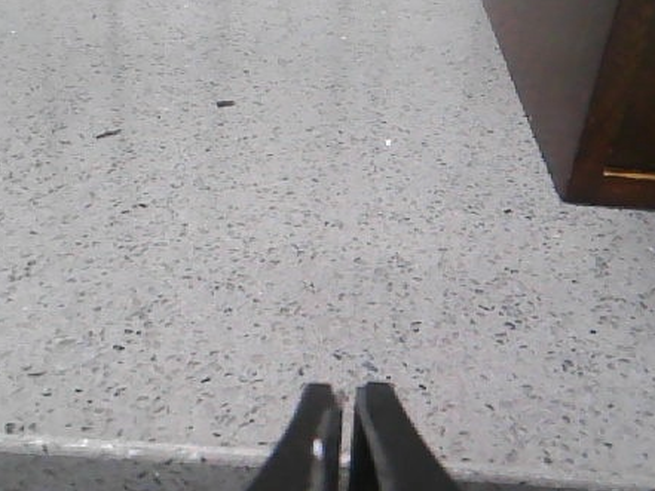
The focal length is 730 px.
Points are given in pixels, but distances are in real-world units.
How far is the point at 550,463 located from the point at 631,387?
0.123 ft

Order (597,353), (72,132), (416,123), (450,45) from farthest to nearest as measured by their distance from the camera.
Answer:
(450,45), (416,123), (72,132), (597,353)

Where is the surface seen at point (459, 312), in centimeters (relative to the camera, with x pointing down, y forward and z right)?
(2.0, 21.5, 3.9)

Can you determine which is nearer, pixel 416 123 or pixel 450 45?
pixel 416 123

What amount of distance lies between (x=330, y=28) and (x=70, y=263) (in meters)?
0.23

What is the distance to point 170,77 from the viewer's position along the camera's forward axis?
33.8 cm

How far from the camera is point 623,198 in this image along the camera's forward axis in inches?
10.22

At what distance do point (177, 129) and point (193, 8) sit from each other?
151 mm

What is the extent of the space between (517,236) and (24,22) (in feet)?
0.92

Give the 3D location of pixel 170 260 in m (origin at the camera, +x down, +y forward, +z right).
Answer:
(0.005, 0.228, -0.048)

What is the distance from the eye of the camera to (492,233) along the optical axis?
0.25m

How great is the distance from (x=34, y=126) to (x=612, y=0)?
21.6cm

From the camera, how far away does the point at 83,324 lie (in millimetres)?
203

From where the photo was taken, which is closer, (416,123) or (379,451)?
(379,451)

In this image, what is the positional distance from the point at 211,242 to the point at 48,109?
0.384ft

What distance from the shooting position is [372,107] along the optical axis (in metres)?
0.33

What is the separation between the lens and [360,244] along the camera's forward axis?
24.0 cm

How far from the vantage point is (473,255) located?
238 mm

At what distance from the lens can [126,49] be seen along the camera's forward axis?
36.3 centimetres

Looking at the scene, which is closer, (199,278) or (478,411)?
(478,411)

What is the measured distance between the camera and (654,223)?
0.26 meters

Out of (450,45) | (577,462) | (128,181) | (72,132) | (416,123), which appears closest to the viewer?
(577,462)

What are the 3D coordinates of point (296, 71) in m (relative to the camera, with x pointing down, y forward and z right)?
(-0.084, 0.353, -0.015)
